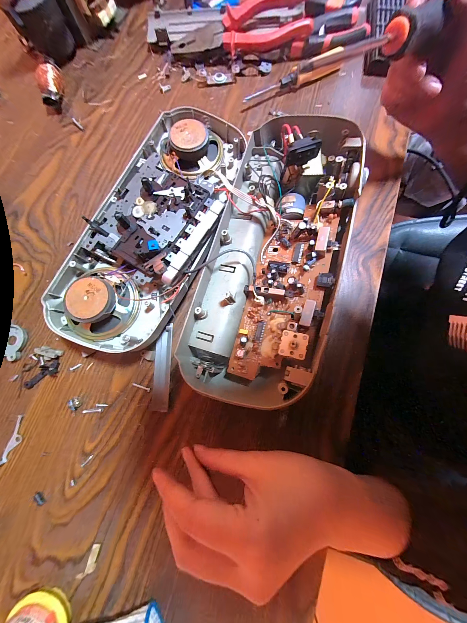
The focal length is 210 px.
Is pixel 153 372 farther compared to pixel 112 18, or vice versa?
pixel 112 18

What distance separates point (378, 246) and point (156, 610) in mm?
415

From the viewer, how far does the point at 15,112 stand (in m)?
0.302

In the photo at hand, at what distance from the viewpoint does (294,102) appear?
0.989 feet

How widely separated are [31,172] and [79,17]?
24.2cm

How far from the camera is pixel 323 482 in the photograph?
0.472 ft

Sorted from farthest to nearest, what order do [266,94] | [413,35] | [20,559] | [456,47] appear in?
[266,94] → [20,559] → [456,47] → [413,35]

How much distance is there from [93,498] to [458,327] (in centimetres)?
35.1

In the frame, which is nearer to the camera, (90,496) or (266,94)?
(90,496)

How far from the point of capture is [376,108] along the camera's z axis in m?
0.290

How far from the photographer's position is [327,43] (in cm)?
29.7

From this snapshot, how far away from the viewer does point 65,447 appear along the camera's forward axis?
0.695ft

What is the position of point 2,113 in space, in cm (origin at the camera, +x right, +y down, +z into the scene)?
(-32.7, -28.0, 30.2)

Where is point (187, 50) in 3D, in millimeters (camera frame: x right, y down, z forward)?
(-65, -368, 301)

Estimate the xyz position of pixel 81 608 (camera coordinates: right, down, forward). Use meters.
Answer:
(-0.130, 0.253, 0.182)

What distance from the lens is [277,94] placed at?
0.983 ft

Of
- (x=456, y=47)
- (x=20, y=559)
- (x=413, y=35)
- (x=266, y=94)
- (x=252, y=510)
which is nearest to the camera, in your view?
(x=252, y=510)

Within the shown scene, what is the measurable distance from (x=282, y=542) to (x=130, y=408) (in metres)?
0.172

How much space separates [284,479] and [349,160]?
0.276 metres

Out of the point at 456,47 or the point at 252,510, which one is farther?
the point at 456,47

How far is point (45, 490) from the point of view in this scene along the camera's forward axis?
0.672ft

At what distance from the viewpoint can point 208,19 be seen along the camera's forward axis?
0.302 meters

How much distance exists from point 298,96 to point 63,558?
1.940 feet
